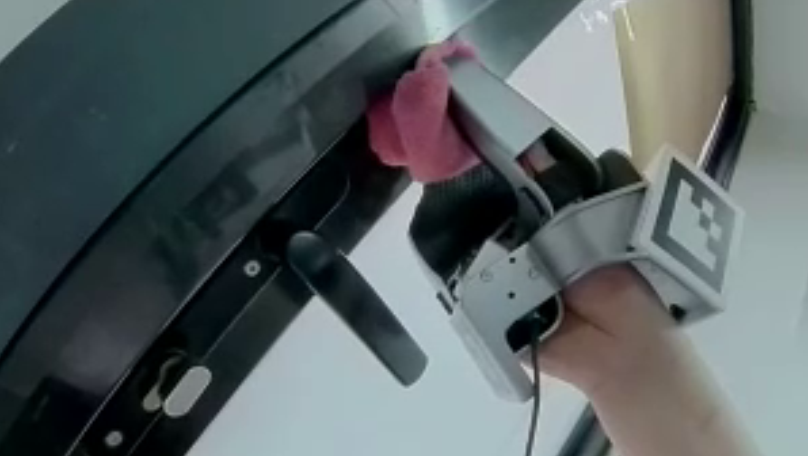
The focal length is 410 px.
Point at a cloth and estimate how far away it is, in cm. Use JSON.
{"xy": [424, 112], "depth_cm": 20.5}
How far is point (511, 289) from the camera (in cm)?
18.7
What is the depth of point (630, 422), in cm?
19.2
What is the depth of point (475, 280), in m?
0.19
